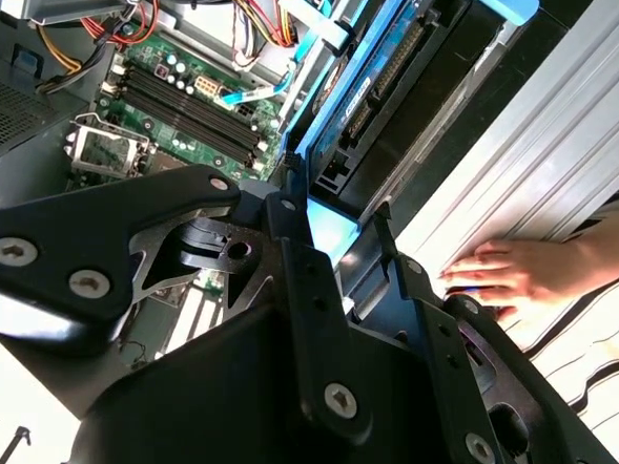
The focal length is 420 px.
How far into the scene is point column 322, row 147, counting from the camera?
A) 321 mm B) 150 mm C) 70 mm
B
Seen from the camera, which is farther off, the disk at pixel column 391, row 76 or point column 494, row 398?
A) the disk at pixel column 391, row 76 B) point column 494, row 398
A
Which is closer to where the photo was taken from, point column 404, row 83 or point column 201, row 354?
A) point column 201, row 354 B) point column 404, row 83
A
